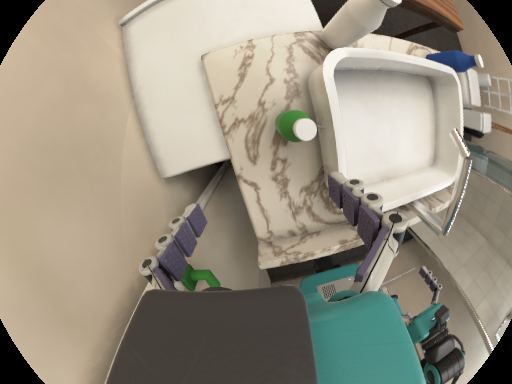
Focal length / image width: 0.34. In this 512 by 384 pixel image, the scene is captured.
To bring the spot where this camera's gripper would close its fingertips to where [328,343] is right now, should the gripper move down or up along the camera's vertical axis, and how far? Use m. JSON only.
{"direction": "down", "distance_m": 0.026}

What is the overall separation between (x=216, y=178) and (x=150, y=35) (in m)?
0.646

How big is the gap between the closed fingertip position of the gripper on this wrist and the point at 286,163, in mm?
296

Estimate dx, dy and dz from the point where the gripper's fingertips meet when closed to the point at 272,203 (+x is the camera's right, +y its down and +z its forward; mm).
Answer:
(39, 25, 327)

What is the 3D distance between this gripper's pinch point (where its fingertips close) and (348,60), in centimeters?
30.7

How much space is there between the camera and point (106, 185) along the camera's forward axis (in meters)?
0.263

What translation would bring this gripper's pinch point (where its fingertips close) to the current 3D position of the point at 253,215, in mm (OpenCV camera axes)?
(-14, 61, 346)

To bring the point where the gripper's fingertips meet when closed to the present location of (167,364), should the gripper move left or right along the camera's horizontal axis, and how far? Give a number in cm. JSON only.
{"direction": "left", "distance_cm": 1.8}

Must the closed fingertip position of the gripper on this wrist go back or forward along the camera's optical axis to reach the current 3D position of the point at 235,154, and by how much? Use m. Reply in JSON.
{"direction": "forward", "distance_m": 0.270}

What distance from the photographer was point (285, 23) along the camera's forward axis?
0.280 m

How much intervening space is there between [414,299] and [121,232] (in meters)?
2.332

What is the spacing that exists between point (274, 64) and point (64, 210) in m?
0.512

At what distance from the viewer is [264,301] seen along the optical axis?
2.1 centimetres

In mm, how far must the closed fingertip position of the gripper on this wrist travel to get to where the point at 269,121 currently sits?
291

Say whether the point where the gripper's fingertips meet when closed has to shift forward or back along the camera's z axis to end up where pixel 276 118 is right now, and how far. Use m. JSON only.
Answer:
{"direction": "forward", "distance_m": 0.211}

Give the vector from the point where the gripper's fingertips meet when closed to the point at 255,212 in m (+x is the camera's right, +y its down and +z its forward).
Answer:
(-0.008, 0.052, 0.341)

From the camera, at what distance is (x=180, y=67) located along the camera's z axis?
336mm

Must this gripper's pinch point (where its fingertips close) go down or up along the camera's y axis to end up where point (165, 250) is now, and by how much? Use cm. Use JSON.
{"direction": "down", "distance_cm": 3.1}

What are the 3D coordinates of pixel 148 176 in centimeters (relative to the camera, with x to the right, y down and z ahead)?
(-29.7, -4.3, 41.1)

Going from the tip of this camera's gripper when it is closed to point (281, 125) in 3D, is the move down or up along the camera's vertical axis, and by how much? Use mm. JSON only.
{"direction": "up", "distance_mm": 122}
